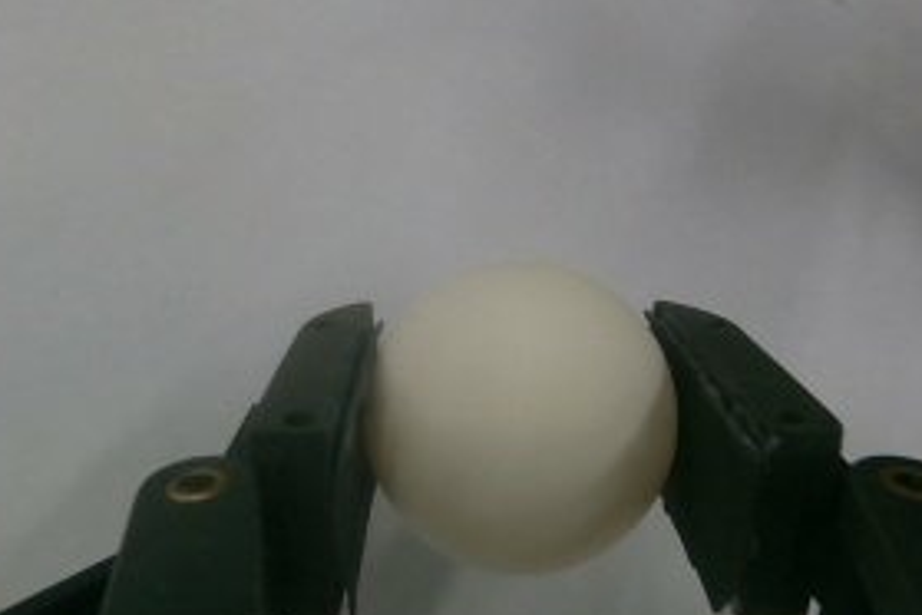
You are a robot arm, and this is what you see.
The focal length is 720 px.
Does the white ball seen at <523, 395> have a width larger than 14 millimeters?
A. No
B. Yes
B. Yes
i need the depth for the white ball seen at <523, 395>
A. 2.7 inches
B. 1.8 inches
A. 2.7 inches
